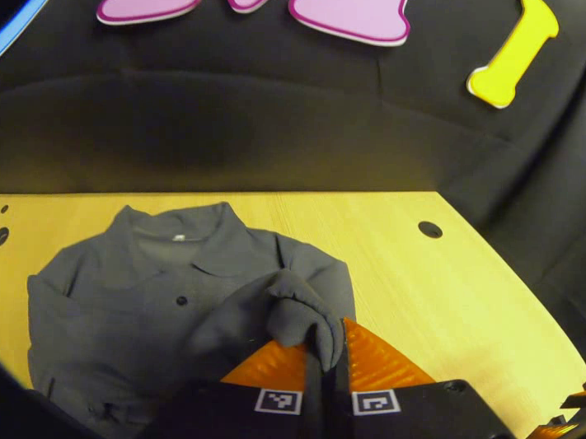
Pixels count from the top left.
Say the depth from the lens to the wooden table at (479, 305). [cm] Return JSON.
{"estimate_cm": 32.7}

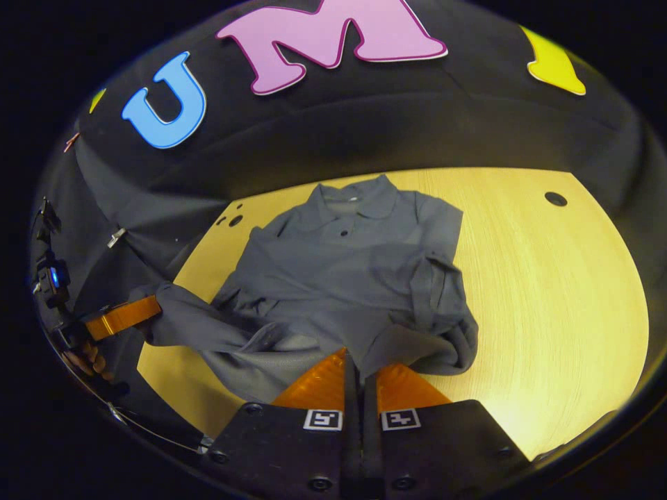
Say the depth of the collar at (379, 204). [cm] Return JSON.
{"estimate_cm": 43.8}

